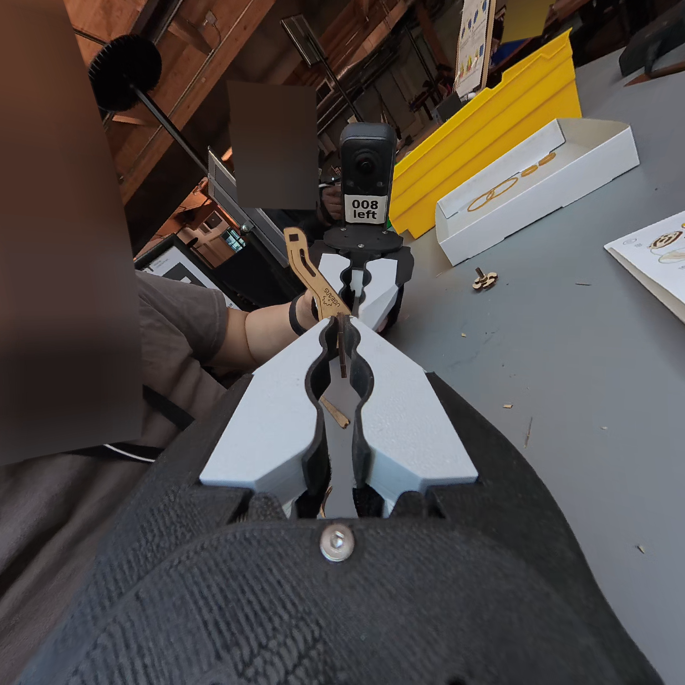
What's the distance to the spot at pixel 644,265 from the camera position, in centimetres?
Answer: Roughly 16.2 cm.
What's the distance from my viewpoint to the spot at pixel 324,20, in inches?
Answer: It's roughly 149.7 in from the lens.
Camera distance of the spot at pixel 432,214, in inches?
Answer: Maybe 18.8 in.
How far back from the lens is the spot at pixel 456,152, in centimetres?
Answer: 42.3 cm, roughly.
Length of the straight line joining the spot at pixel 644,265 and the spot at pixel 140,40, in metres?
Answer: My estimate is 2.053 m.
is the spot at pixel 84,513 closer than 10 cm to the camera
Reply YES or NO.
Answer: NO
